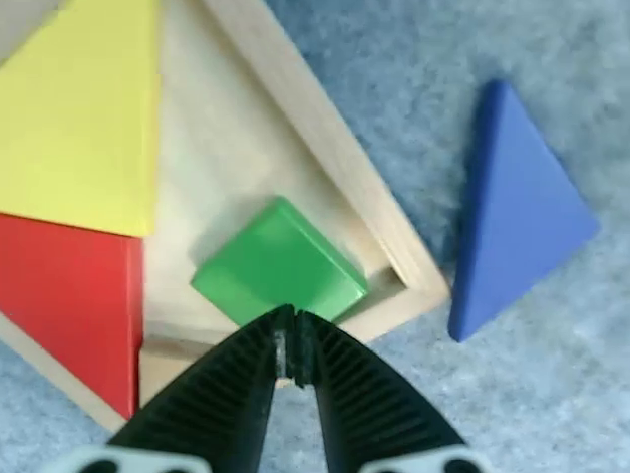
<question>Please tell me the depth of the blue triangle at (516, 214) as seen from the camera.
Options: 11.2 cm | 6.6 cm</question>
<answer>11.2 cm</answer>
<question>The point at (150, 39) or the green square at (280, 266), which one's closer?
Options: the point at (150, 39) | the green square at (280, 266)</question>
<answer>the point at (150, 39)</answer>
<question>What's the depth to the point at (13, 106)?
Options: 5.2 cm | 10.8 cm</question>
<answer>10.8 cm</answer>
